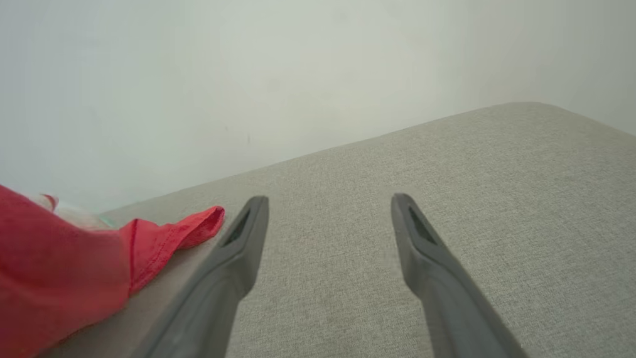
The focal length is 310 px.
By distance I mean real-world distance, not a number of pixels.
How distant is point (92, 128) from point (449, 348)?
2.475ft

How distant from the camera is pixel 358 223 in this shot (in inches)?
10.82

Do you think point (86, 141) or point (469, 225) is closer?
point (469, 225)

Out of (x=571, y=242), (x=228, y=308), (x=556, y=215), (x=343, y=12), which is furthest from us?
(x=343, y=12)

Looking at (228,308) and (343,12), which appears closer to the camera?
(228,308)

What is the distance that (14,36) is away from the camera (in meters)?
0.567

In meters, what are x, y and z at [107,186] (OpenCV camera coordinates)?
(-0.453, 0.016, 0.686)

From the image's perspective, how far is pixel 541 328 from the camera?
0.517 feet

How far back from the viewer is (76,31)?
0.564 m

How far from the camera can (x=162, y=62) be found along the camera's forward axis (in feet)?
1.914

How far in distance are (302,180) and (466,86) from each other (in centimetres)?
41.5

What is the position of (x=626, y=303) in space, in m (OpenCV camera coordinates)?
(0.177, 0.071, 0.152)

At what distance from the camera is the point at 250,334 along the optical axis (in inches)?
8.25

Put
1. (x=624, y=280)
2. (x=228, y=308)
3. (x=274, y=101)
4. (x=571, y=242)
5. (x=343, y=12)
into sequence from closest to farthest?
(x=228, y=308) < (x=624, y=280) < (x=571, y=242) < (x=343, y=12) < (x=274, y=101)

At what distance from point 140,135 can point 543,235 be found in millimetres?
686

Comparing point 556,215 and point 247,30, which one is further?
point 247,30

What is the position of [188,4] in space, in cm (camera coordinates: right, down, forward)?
(-21.8, -29.6, 54.5)

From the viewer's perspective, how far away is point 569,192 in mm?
237

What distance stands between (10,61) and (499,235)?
830 millimetres

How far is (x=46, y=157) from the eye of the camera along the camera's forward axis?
659 millimetres

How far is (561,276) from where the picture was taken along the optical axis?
0.582 ft

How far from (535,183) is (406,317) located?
178mm

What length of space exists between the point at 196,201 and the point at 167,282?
14.6 centimetres
